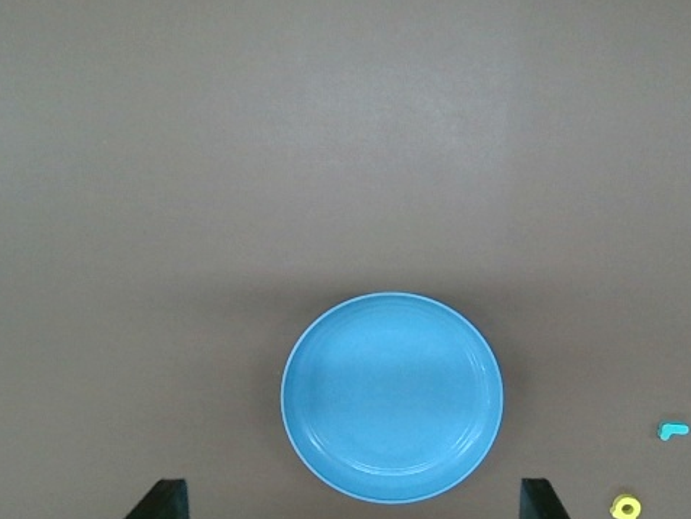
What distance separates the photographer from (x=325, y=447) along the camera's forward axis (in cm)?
52.1

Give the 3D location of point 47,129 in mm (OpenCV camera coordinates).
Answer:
(-260, -113, 515)

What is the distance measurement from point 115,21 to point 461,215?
1.112 feet

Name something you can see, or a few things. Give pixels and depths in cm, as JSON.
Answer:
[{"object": "blue plate", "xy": [391, 396], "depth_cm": 51.4}]

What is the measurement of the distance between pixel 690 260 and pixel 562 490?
24.6 centimetres

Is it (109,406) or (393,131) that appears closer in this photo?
(393,131)

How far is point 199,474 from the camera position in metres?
0.545

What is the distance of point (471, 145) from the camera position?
1.584 ft

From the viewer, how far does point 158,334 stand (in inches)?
20.90

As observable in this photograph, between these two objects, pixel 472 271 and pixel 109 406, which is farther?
pixel 109 406

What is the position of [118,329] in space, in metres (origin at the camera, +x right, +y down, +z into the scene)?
(-0.209, 0.065, 0.534)

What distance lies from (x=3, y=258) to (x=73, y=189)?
9.4 centimetres

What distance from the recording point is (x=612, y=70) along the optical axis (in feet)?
1.522

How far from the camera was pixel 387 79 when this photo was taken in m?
0.483

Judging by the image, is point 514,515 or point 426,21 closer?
point 426,21

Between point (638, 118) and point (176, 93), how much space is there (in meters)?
0.399

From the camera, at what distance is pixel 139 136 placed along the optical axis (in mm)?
509

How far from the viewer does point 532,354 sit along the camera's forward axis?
0.500 m
